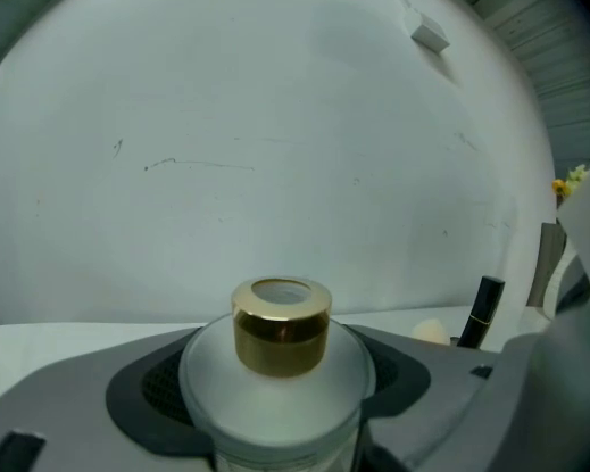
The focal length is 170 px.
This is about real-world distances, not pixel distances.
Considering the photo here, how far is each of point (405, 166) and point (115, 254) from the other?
16.10 inches

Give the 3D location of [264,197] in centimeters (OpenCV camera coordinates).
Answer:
(-3.3, -4.3, 18.5)

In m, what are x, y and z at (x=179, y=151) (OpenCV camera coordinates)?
(-0.130, -0.099, 0.161)

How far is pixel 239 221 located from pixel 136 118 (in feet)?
0.650

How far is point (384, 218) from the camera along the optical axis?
217 millimetres

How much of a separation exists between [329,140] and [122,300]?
1.126 feet

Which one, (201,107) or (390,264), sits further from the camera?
(390,264)

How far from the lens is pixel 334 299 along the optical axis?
8.44 inches

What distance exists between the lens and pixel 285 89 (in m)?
0.177

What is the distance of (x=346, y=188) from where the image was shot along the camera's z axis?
0.664 feet

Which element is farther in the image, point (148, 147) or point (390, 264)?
point (390, 264)

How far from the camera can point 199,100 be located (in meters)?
0.159

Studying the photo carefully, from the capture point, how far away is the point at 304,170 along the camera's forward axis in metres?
0.191

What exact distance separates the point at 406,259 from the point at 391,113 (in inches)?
8.39

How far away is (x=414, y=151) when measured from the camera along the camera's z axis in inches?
8.61

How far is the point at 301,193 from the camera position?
0.632 ft

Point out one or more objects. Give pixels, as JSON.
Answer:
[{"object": "dark bottle", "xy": [475, 312]}, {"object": "gold cap", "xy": [282, 326]}]
